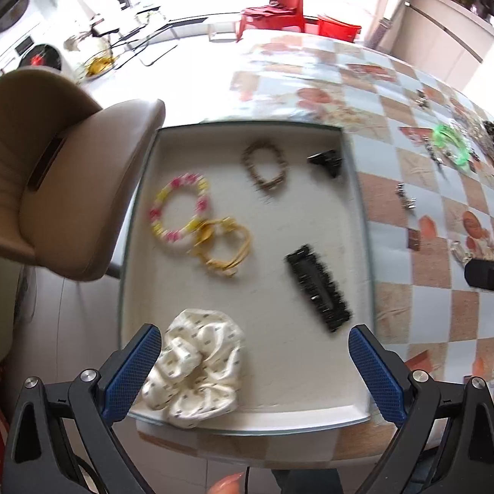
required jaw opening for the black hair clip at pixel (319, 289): 2.9 cm
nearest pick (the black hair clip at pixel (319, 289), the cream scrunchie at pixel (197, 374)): the cream scrunchie
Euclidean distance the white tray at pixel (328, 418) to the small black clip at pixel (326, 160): 25.2 cm
